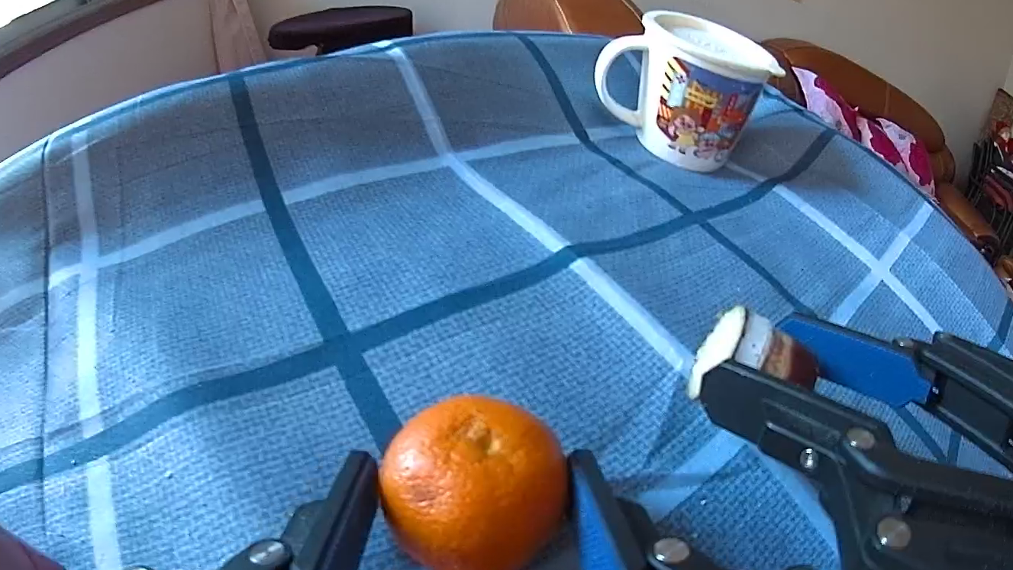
the small orange fruit located at (475, 471) how wide
(in centimeters) A rough figure will do. Leave out the unit. 4
How far into the scene is the white mug, counting from the camera, in centimeters? A rough figure will do. Leave out the unit. 22
How far from the camera would you say the small orange fruit located at (475, 471) is, in centimeters? A rough figure will do. Leave out the unit. 10
